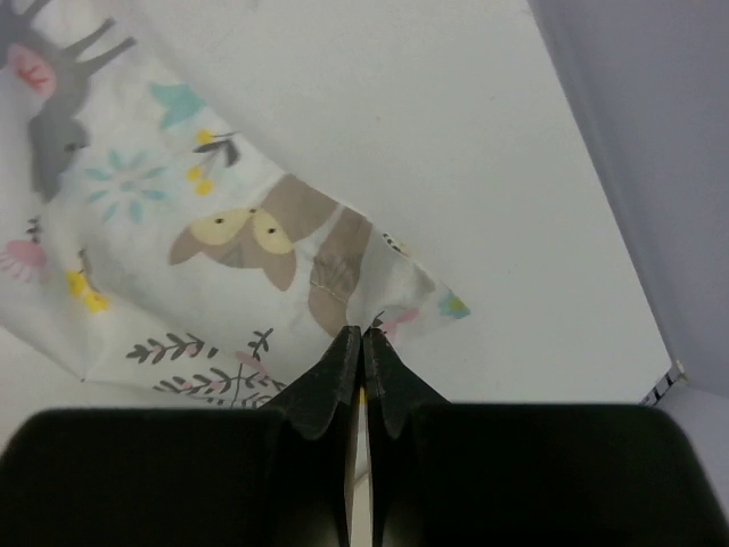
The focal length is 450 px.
From the camera's viewpoint, the closer of the surface at [643, 329] and the surface at [474, 274] is the surface at [474, 274].
The surface at [434, 18] sits seventeen inches from the camera.
From the surface at [434, 18] to the surface at [643, 329] it is eighteen inches.
From the viewpoint of this photo, the surface at [613, 230] is twenty-one inches away.
The direct distance between the surface at [474, 274] and the surface at [613, 230] works out to eight inches.
From the lens, the surface at [691, 239] is about nineteen inches away.
The direct distance between the surface at [435, 162] and the surface at [532, 364] works out to ten inches.
Between the surface at [532, 364] and the surface at [435, 162], the object deeper in the scene is the surface at [532, 364].
